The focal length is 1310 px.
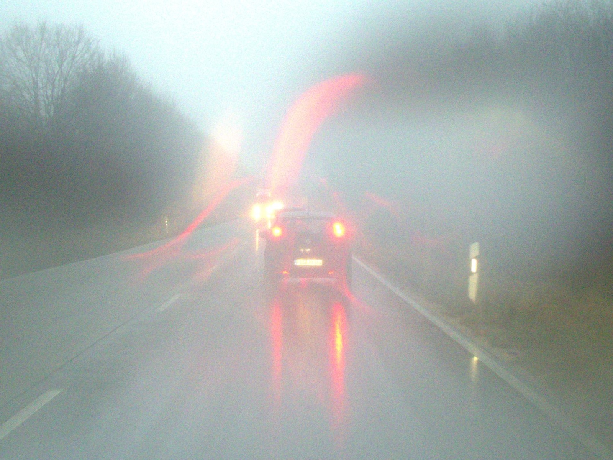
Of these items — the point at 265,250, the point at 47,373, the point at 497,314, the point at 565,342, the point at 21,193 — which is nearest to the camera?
the point at 47,373

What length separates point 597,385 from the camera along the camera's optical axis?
1149 cm

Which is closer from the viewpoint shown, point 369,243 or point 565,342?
point 565,342

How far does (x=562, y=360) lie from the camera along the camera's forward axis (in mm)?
12795

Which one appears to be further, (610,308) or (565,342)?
(610,308)

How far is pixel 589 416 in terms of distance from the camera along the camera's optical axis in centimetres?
980

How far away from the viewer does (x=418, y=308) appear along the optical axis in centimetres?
1908

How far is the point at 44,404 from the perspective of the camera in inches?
396

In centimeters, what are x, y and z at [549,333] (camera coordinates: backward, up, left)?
(-1514, -119, -280)

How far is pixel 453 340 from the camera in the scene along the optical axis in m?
19.1

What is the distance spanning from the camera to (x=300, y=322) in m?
23.8

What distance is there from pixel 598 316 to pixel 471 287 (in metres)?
2.09

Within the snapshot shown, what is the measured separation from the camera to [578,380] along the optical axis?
37.4 feet

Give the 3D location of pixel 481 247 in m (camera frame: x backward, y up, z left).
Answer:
(-19.00, -0.25, -2.52)

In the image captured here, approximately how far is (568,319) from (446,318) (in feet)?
8.54

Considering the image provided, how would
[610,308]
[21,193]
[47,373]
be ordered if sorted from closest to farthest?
[47,373]
[610,308]
[21,193]

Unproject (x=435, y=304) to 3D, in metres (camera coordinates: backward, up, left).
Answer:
(-19.06, -1.08, -1.88)

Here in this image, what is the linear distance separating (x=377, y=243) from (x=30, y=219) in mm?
27827

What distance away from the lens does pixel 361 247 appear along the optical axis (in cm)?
2391

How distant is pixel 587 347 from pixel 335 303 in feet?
34.1

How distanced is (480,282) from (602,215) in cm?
1070

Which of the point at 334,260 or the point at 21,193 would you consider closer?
the point at 334,260

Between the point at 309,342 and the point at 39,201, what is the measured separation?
27.5m
